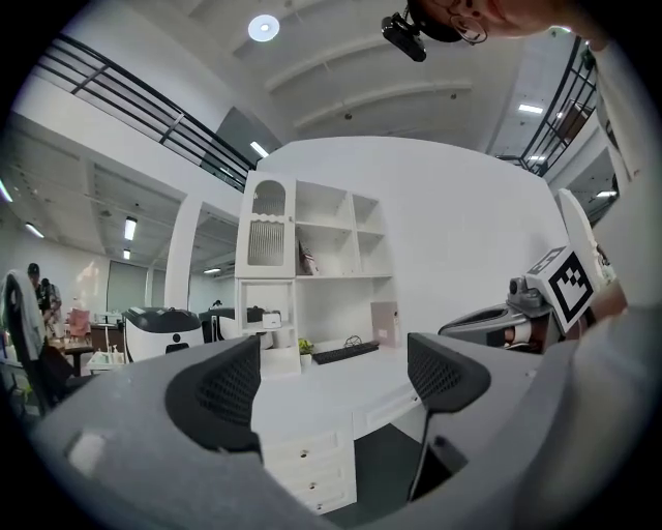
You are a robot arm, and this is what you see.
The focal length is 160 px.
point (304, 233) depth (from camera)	101.3 cm.
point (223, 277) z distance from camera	515.2 cm.
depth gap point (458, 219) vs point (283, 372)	29.0 cm.
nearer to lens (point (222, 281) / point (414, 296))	Point (414, 296).
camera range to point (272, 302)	172.7 cm.
